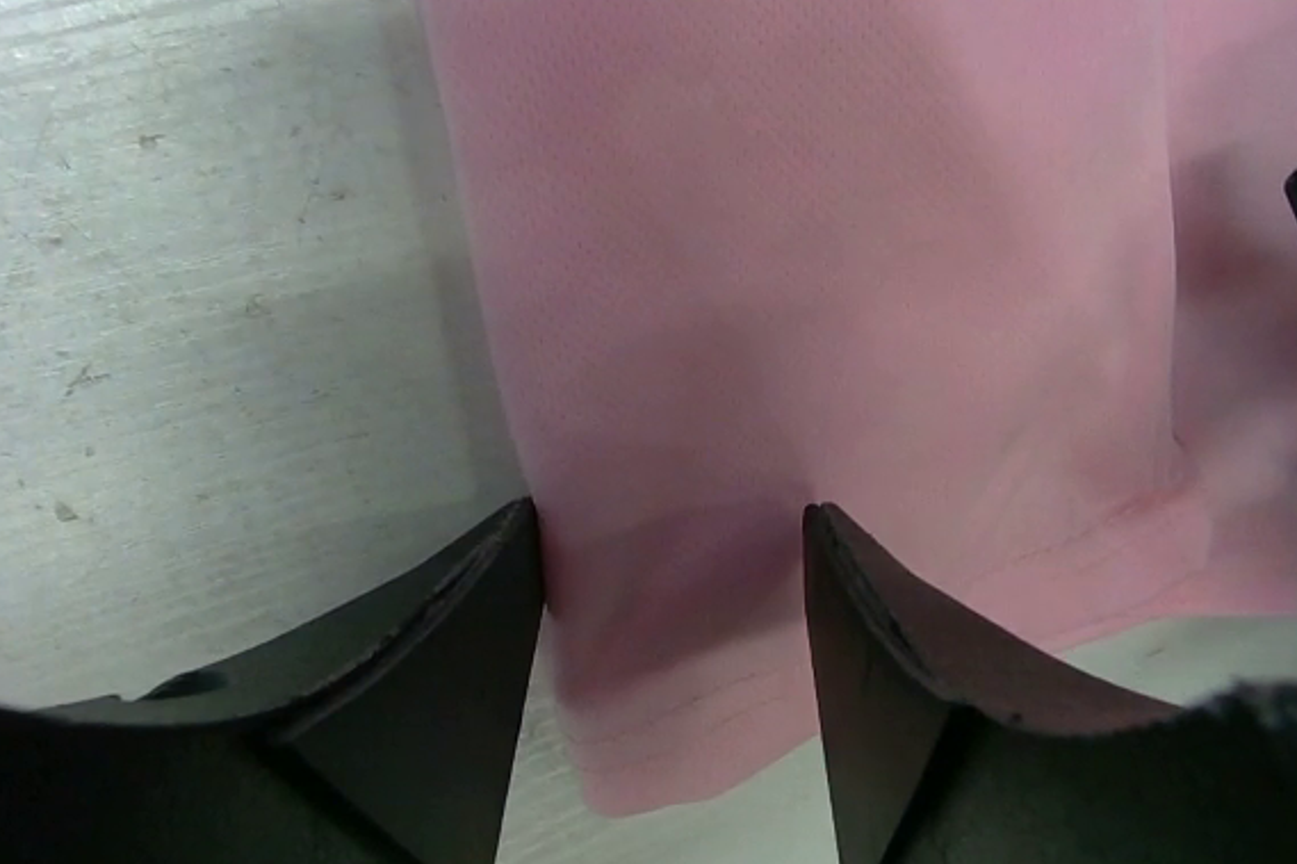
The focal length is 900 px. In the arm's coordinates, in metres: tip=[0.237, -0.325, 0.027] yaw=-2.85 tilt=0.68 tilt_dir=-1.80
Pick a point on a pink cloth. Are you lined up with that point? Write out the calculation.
Pink cloth: pixel (876, 165)
Where the gripper would land if lowered vertically: (662, 500)
Offset right in the image ≈ 0.038 m
Offset up in the image ≈ 0.056 m
Image right, in the arm's axes = (cos(yaw), sin(yaw)) = (cos(-2.85), sin(-2.85)) = (-0.958, -0.287)
Image up, in the arm's axes = (-sin(yaw), cos(yaw)) = (0.287, -0.958)
Move = offset right × image right + offset up × image up = 0.038 × (-0.958, -0.287) + 0.056 × (0.287, -0.958) = (-0.020, -0.065) m
Goal = tip + move = (0.237, -0.325) + (-0.020, -0.065) = (0.217, -0.390) m
Distance to move = √((-0.020)² + (-0.065)²) = 0.068 m
Lined up (within 0.02 m)? 0.068 ≥ 0.02, so no
